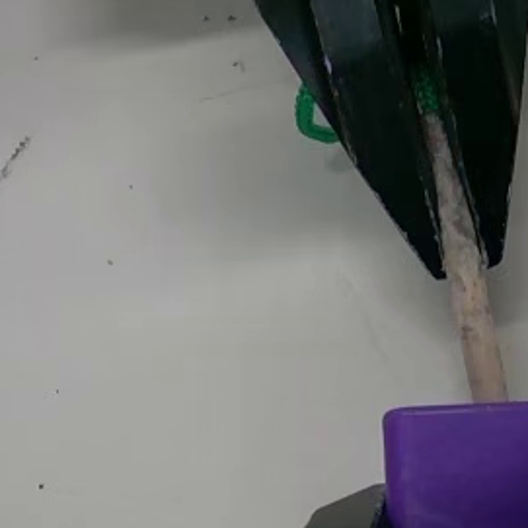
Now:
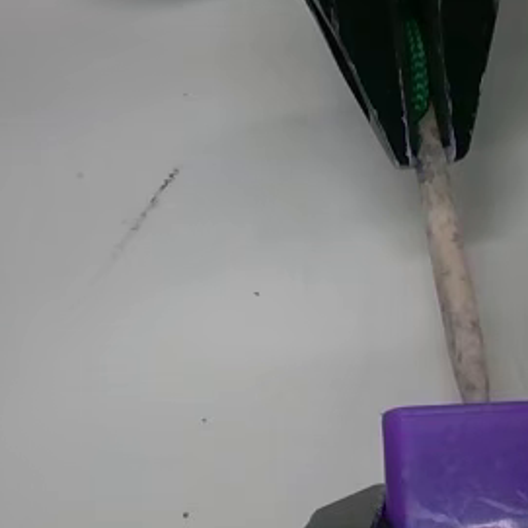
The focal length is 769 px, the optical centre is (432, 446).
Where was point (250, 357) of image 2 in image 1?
[101, 325]
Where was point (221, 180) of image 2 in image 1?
[73, 148]
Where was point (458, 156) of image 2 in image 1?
moved
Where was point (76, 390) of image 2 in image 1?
out of view
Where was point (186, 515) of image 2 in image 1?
[38, 484]
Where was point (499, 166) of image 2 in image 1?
hidden
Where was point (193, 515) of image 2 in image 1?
[45, 484]
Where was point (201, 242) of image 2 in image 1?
[53, 212]
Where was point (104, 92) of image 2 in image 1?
out of view
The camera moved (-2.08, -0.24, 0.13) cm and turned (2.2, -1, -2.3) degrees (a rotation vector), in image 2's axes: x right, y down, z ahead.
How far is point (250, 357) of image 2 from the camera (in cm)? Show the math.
Same point in image 1: (101, 325)
Lens distortion: small
Corrected for the turn = (101, 325) rotated by (-2.2, 1, 2.3) degrees = (123, 343)
Parallax in x = 123 - 250 = -127 px
Pixels from centre = 123 - 432 = -309 px
Depth = (focal length * move right - pixels from centre * move ahead) / parallax = (769 * (-2.08) - (-309) * 0.13) / (-127) = (-1599.52 - (-40.17)) / (-127) = -1559.35 / (-127) = 12.3 cm
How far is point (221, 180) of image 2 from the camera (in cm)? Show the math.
Same point in image 1: (73, 148)
Lens distortion: small
Corrected for the turn = (73, 148) rotated by (-2.2, 1, 2.3) degrees = (106, 170)
Parallax in x = 106 - 221 = -115 px
Pixels from centre = 106 - 432 = -326 px
Depth = (focal length * move right - pixels from centre * move ahead) / parallax = (769 * (-2.08) - (-326) * 0.13) / (-115) = (-1599.52 - (-42.38)) / (-115) = -1557.14 / (-115) = 13.5 cm
